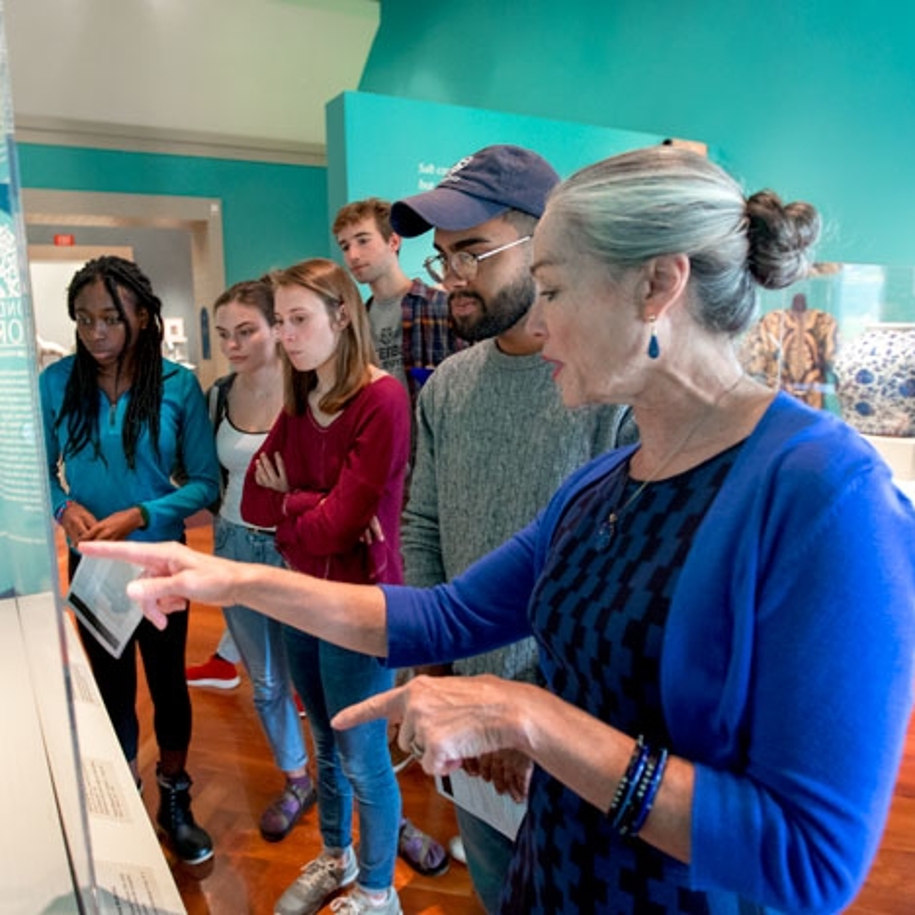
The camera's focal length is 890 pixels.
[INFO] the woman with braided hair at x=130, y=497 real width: 45 centimeters.
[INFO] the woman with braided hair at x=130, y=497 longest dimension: 164 centimeters.
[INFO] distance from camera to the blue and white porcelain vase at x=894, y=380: 337 centimeters.
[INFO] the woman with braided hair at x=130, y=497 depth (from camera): 242 centimeters.
